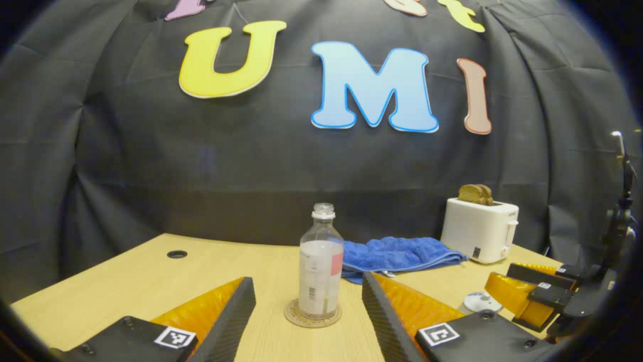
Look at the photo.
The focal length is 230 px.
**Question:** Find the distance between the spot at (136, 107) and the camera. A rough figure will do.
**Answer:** 53 cm.

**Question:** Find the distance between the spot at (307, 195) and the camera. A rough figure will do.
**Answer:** 61 cm.

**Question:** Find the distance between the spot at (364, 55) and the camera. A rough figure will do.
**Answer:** 56 cm.

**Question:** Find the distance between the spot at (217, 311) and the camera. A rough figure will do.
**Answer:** 9 cm.

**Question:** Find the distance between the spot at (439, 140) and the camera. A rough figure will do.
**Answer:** 61 cm.

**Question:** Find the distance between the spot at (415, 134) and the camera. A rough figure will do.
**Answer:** 60 cm.

